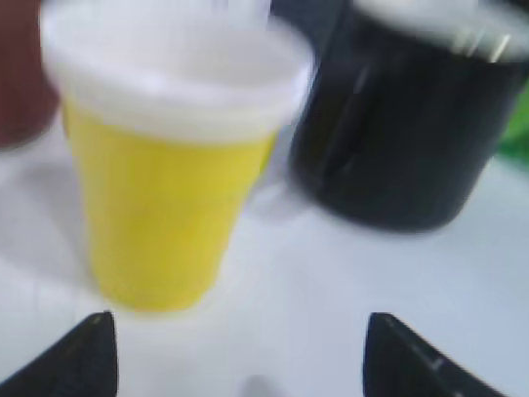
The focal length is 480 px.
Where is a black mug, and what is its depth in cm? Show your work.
Position in the image: (404, 128)
Edge pixels: (324, 54), (499, 139)
Size in pixels = sqrt((499 - 324)^2 + (139 - 54)^2) = 195 px
True size: about 8.3 cm
Depth = focal length * true size / size in pixels = 480 * 8.3 / 195 = 20.4 cm
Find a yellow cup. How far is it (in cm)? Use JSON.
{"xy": [171, 205], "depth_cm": 13.2}
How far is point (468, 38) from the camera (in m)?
0.18
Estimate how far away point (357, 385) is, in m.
0.16
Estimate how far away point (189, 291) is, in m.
0.17
